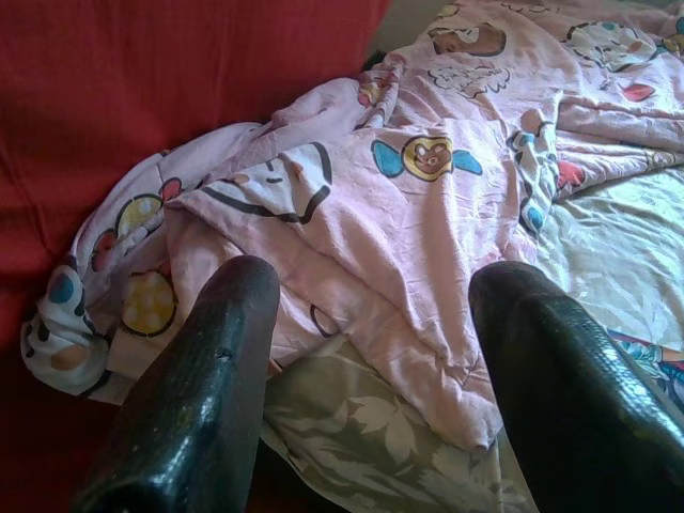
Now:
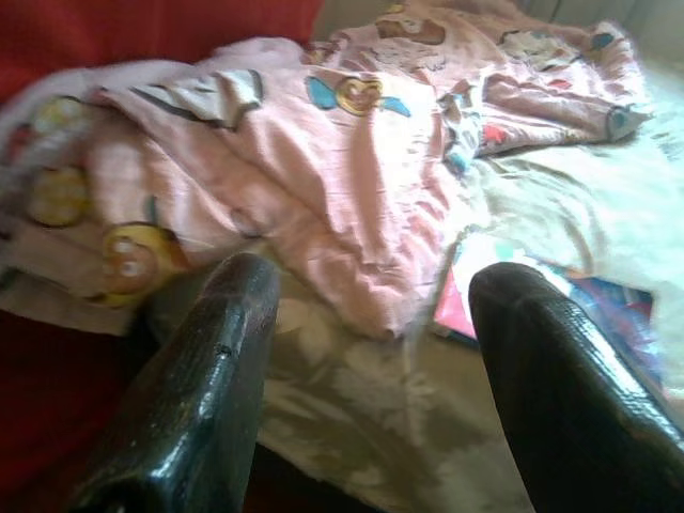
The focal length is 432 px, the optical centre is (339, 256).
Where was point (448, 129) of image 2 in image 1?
[524, 184]
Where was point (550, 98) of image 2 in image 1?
[633, 120]
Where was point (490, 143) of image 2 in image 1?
[567, 186]
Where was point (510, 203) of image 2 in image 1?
[594, 259]
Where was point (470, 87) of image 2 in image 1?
[544, 123]
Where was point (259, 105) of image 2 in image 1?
[329, 189]
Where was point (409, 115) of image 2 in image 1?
[481, 172]
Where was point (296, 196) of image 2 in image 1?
[374, 289]
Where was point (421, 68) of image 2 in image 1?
[485, 93]
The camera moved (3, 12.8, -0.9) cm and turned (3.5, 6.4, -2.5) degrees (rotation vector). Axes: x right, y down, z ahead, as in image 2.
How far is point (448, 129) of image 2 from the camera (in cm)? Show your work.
Same point in image 1: (524, 184)
Lens distortion: small
With the camera's turn undone = (524, 184) rotated by (-3.5, -6.4, 2.5) degrees = (470, 220)
Disparity in y = 220 − 129 = 91 px
Pixels from centre = 220 − 256 = -36 px
Depth = (focal length × move down − pixels from centre × move ahead) / disparity = (432 × 12.8 − (-36) × (-0.9)) / 91 = (5529.6 − 32.4) / 91 = 5497.2 / 91 = 60.4 cm
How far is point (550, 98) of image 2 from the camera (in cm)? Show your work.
Same point in image 1: (633, 120)
Lens distortion: too large to triangulate
Depth by eye ≈ 78.7 cm
